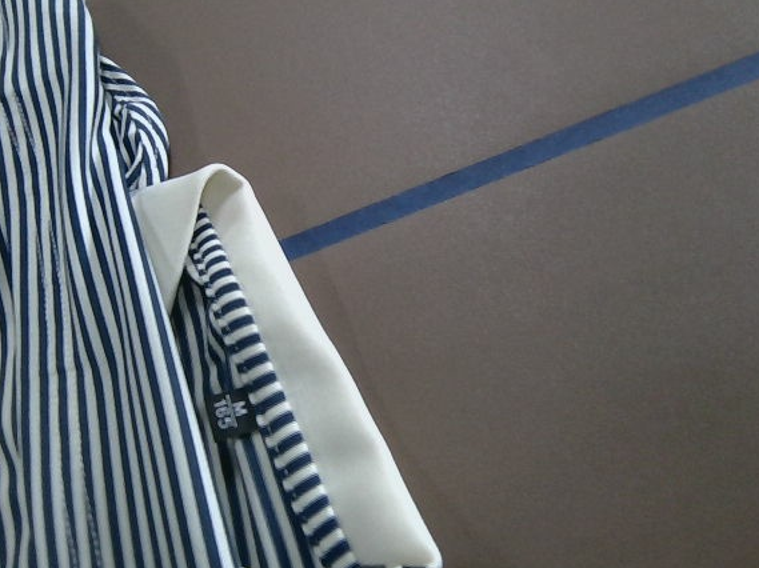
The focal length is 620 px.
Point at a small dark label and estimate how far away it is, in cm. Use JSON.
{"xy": [228, 408], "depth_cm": 18.9}
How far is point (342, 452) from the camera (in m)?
0.179
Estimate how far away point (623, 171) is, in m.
0.209
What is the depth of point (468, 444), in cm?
18.1
